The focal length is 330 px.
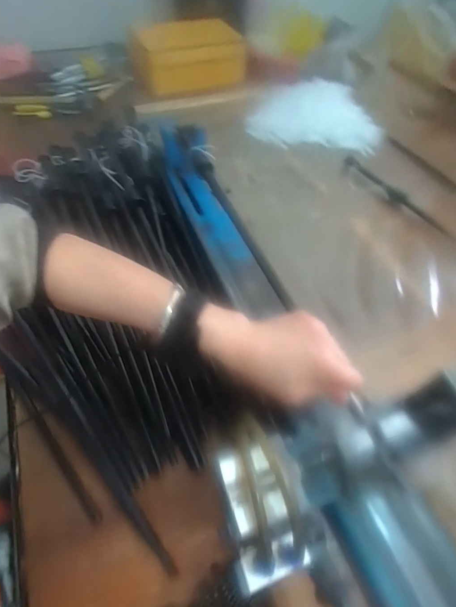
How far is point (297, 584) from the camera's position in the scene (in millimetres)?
309

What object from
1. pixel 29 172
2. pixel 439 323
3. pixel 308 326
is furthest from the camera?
pixel 29 172

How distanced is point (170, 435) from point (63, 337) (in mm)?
168

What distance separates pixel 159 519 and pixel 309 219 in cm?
56.3

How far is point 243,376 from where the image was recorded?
29.1 cm

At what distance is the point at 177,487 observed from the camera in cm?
35.0

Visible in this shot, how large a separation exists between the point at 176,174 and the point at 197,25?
55.9 cm

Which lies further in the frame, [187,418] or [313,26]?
[313,26]

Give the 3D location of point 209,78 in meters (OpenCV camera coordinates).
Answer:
(-0.049, -0.594, 0.930)

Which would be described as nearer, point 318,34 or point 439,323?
point 439,323

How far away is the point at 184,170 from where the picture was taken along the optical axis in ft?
1.888

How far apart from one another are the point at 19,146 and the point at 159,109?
0.428 meters

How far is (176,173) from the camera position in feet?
1.919

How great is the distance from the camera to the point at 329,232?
645 millimetres

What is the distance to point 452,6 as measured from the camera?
4.658 feet

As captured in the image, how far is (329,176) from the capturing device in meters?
0.719

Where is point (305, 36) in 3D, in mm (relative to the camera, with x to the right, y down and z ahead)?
(219, -749, 993)

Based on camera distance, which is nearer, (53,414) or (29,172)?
(53,414)

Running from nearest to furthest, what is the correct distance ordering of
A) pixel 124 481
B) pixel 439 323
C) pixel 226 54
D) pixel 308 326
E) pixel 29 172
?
pixel 308 326 → pixel 124 481 → pixel 439 323 → pixel 29 172 → pixel 226 54

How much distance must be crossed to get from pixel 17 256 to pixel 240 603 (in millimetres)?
373

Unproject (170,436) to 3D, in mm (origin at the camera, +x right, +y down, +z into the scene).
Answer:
(-68, 161, 382)

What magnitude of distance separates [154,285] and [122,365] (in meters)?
0.153

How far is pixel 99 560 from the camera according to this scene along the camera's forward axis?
31.6 centimetres
